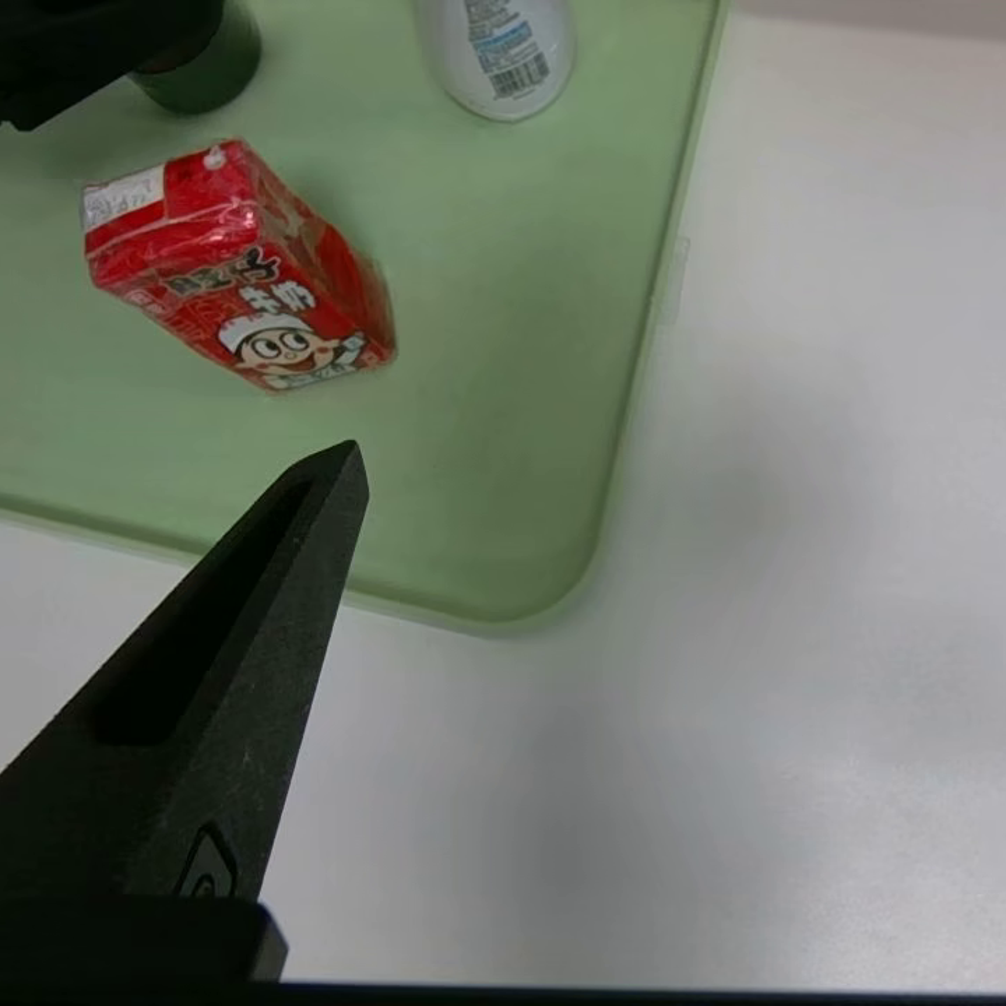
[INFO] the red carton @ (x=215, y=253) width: 5.3 centimeters
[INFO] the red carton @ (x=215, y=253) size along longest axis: 8.5 centimeters
